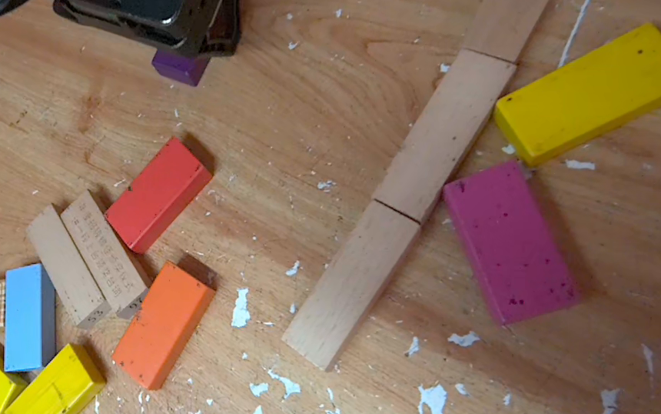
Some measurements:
(1) Tell me how far into the scene the yellow block at (x=594, y=88) sits, measured from the camera.
Solution: 26.9cm
(2) Tell me the distance between the camera and point (x=383, y=11).
Solution: 30.8cm
(3) How far into the scene is point (x=577, y=82), counting from the camera?
Solution: 27.0cm
(4) what's the real distance point (x=577, y=82) to the yellow block at (x=594, y=88)
Solution: 0.6cm
